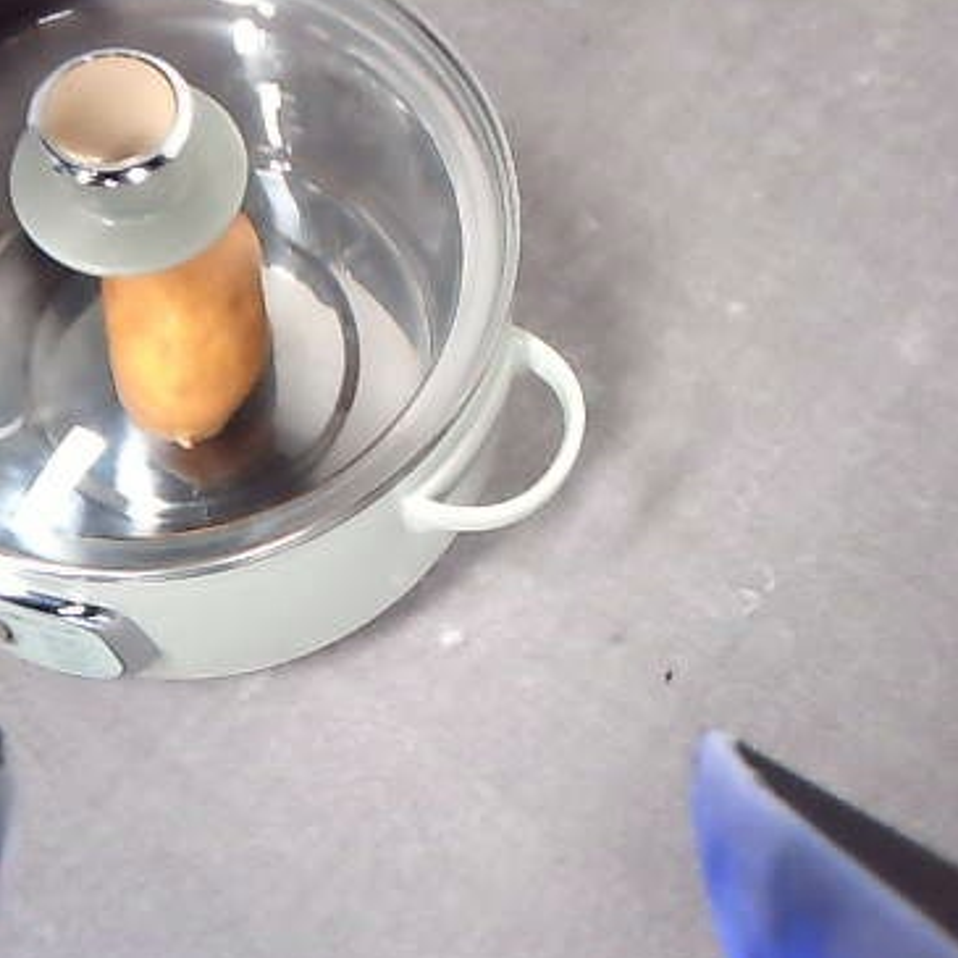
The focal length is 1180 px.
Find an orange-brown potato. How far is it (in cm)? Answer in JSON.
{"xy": [190, 326], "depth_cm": 40.7}
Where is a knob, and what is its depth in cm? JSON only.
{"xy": [111, 153], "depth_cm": 32.6}
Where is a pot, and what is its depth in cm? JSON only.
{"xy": [258, 597], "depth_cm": 37.4}
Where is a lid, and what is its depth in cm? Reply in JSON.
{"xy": [360, 140], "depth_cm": 42.9}
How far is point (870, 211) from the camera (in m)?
0.535
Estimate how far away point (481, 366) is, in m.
0.364
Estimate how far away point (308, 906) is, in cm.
44.2
